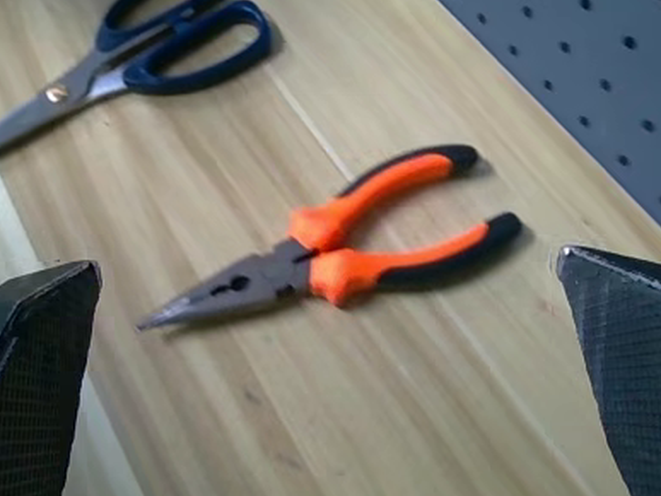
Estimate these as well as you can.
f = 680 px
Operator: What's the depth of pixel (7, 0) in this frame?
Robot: around 35.7 centimeters
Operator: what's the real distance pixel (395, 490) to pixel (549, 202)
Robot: around 13.9 centimeters
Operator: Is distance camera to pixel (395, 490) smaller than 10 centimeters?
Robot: no
